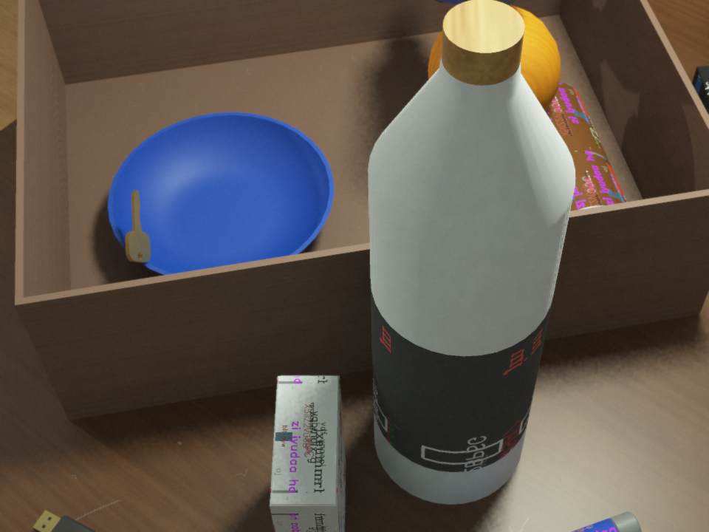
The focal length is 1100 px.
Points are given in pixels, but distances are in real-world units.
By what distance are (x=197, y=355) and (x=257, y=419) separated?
59 millimetres

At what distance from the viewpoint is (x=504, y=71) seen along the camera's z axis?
1.326 feet

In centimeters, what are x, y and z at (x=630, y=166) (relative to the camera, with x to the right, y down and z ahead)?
(19.4, -7.0, 76.9)

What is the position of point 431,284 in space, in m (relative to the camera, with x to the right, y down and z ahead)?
(0.033, 0.008, 0.464)

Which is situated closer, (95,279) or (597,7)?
(95,279)

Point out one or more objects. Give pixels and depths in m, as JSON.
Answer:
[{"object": "box", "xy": [308, 456], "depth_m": 0.534}, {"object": "bowl", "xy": [223, 192], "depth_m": 0.763}]

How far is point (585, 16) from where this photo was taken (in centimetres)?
81.3

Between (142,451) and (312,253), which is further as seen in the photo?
(142,451)

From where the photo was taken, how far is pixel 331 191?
725 millimetres

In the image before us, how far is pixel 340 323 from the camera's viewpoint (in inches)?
24.98

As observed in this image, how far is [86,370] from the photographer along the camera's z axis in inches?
24.65

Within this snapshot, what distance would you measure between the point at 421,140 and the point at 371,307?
0.126 metres

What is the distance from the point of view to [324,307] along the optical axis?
620mm

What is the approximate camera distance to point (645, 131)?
73.1 centimetres

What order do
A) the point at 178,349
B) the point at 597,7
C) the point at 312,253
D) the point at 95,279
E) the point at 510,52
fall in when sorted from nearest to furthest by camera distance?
1. the point at 510,52
2. the point at 312,253
3. the point at 178,349
4. the point at 95,279
5. the point at 597,7

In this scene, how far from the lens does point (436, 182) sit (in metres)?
0.432

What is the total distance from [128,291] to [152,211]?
0.591 feet

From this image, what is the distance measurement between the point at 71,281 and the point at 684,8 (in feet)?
1.725
